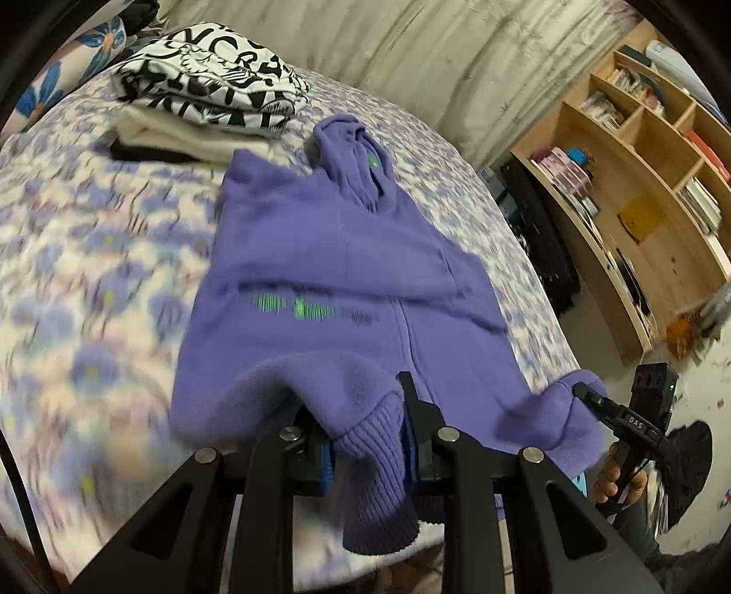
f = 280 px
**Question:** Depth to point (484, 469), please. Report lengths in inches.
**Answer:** 2.4 inches

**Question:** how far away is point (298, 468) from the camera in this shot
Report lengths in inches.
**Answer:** 2.7 inches

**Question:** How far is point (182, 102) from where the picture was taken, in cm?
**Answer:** 23.1 centimeters

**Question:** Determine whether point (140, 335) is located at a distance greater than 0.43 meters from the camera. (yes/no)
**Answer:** no

